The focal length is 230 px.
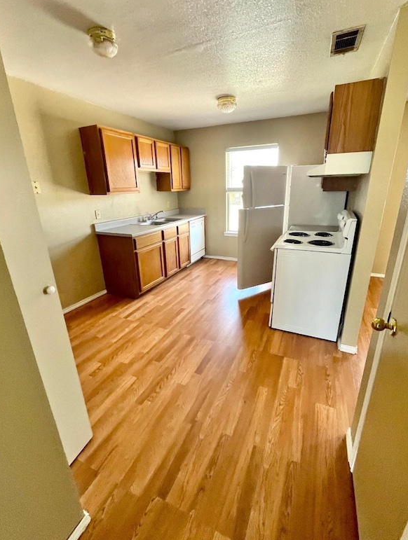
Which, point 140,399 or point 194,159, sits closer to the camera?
point 140,399

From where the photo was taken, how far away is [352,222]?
1821mm

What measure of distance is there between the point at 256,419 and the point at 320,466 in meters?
0.40

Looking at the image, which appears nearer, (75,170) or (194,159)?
(75,170)

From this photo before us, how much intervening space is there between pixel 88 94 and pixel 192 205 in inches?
96.5

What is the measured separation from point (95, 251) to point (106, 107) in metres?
1.87

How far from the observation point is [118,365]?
79.6 inches

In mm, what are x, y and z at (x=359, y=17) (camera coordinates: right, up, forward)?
(968, 1571, 1419)

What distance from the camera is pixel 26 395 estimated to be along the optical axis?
0.80 metres

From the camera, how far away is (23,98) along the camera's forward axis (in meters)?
2.23

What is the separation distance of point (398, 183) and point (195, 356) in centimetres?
363

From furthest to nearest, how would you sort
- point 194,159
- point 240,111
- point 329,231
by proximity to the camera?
point 194,159 > point 240,111 > point 329,231

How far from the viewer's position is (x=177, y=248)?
3.85 meters

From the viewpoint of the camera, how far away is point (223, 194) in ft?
14.3

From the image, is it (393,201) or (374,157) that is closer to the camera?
(374,157)

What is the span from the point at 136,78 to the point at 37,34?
0.84 meters

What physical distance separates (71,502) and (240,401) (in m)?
1.04

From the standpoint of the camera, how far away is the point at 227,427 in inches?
58.0

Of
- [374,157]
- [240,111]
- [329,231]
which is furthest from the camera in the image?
[240,111]

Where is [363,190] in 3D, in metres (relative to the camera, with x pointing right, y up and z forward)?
(1.32, 0.66, 1.91)

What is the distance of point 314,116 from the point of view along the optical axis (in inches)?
136

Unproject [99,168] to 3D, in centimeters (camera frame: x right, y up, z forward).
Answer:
(-126, 122, 281)

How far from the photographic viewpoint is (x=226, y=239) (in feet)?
15.1
